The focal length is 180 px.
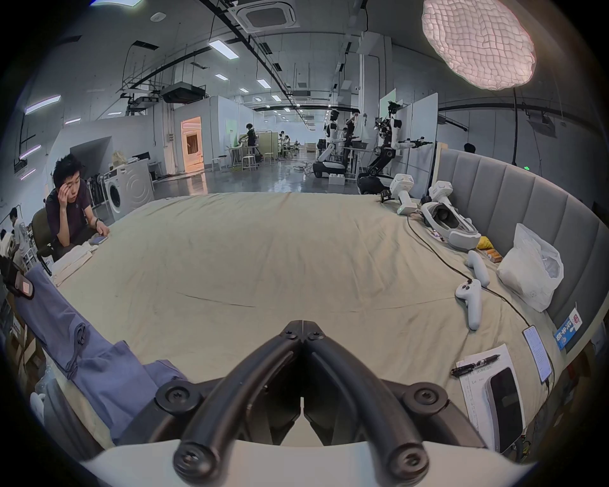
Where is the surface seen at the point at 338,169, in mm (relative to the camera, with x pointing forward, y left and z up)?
(3585, -717, 1572)

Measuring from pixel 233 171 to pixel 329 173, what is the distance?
3062 millimetres

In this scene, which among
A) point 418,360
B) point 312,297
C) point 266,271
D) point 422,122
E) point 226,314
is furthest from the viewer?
point 422,122

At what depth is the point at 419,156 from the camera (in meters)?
2.323

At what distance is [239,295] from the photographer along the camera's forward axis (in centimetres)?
32.3

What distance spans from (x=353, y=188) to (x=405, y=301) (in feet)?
10.240

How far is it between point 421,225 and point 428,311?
45.5cm

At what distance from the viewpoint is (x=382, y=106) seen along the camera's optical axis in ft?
10.311

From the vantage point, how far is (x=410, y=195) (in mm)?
2713

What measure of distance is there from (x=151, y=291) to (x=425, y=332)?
564mm

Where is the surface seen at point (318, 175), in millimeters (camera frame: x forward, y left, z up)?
(3810, -298, 1507)

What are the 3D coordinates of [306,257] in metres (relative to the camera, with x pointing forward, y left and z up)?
(0.436, -0.003, -0.034)

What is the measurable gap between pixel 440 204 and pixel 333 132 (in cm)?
343.9

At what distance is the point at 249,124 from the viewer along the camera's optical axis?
544.8cm

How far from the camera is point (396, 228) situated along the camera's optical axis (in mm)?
593

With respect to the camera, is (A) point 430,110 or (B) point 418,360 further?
(A) point 430,110

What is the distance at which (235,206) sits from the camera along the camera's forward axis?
2.508ft

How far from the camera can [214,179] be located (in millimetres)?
4117

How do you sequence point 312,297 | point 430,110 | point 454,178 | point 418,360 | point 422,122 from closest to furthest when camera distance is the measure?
point 418,360 → point 312,297 → point 454,178 → point 430,110 → point 422,122

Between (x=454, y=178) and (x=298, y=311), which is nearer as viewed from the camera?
(x=298, y=311)

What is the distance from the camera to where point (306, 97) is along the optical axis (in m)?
5.440

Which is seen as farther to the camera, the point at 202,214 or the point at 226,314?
the point at 202,214

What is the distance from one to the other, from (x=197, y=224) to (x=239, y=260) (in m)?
0.333
